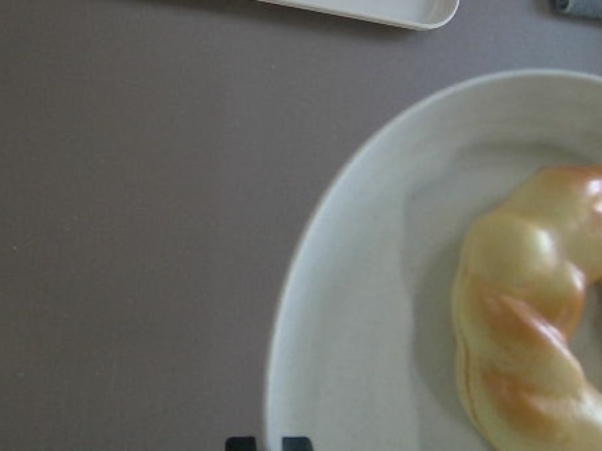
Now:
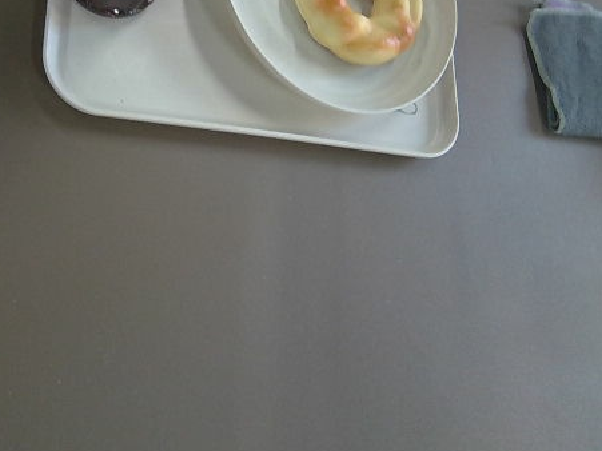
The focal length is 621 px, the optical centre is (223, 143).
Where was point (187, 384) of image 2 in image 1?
[160, 256]
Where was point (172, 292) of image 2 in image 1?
[143, 160]
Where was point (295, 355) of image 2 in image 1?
[278, 230]
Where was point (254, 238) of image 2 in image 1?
[233, 107]
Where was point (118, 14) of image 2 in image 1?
out of view
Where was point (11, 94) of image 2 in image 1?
out of view
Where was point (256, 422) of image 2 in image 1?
[235, 296]
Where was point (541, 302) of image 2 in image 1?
hidden
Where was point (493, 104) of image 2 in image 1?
out of view
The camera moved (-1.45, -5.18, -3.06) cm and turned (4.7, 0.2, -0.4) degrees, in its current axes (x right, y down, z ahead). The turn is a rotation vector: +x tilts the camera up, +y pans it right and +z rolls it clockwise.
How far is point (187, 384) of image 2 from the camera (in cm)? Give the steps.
Match in image 1: (160, 256)
Lens distortion: small
Without the rotation = (160, 256) rotated by (-4.7, -0.2, 0.4) degrees = (156, 309)
Disparity in y = 309 - 384 = -75 px
Pixels from centre = 309 - 143 = 166 px
Depth = (focal length * move down - pixels from centre * move ahead) / disparity = (621 * (-5.18) - 166 * (-3.06)) / (-75) = (-3216.78 - (-507.96)) / (-75) = -2708.82 / (-75) = 36.1 cm
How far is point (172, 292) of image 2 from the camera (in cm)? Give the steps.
Match in image 1: (143, 160)
Lens distortion: small
Without the rotation = (143, 160) rotated by (-4.7, -0.2, 0.4) degrees = (140, 211)
Disparity in y = 211 - 292 = -81 px
Pixels from centre = 211 - 143 = 68 px
Depth = (focal length * move down - pixels from centre * move ahead) / disparity = (621 * (-5.18) - 68 * (-3.06)) / (-81) = (-3216.78 - (-208.08)) / (-81) = -3008.7 / (-81) = 37.1 cm
